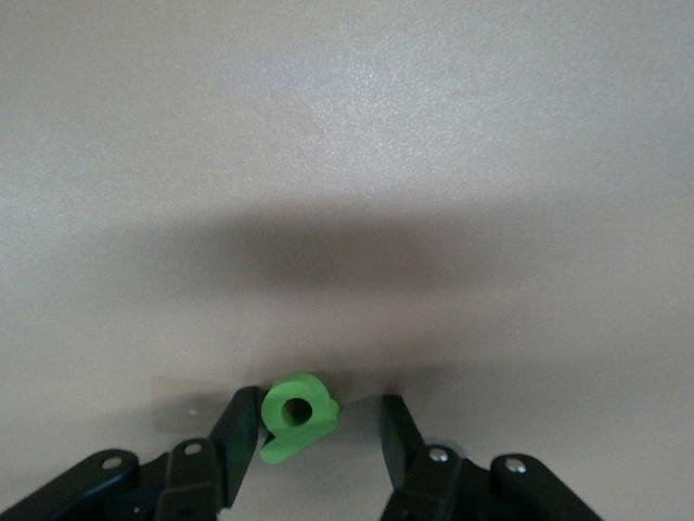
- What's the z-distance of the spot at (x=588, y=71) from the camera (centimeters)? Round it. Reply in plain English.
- The depth at the spot at (x=588, y=71) is 13 centimetres.
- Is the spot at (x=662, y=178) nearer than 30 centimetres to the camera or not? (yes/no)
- yes
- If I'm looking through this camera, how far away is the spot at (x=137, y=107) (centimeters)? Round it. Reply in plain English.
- The distance between the camera and the spot at (x=137, y=107) comes out to 14 centimetres.
